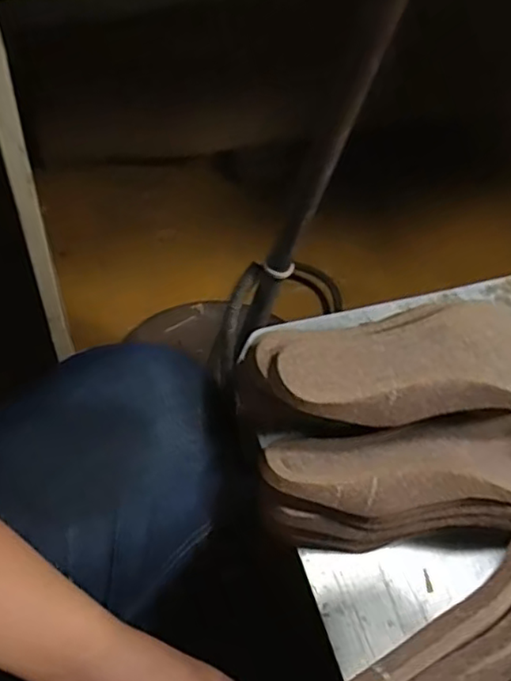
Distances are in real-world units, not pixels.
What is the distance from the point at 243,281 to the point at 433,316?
0.281 m

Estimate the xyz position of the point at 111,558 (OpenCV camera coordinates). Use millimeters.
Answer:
(-110, 165, 443)

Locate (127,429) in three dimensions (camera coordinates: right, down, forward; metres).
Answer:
(-0.096, 0.066, 0.437)

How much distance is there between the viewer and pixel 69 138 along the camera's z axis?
113.0cm

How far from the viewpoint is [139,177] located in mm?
1204

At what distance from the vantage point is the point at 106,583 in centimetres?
44.3

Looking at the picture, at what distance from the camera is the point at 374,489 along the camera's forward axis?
45.0 centimetres

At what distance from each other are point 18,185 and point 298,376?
0.282 meters

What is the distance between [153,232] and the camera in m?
1.177

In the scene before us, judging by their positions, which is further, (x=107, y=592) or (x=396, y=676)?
(x=107, y=592)

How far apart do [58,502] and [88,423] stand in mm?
61

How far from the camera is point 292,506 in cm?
46.6

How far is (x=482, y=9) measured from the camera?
3.719ft

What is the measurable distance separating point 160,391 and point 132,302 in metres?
0.805

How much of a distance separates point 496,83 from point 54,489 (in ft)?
4.073

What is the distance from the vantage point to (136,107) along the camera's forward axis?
1099 millimetres

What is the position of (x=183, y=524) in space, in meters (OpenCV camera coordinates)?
(-0.060, 0.146, 0.473)

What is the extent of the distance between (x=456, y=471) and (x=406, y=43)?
0.906 m

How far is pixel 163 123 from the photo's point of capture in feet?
3.756
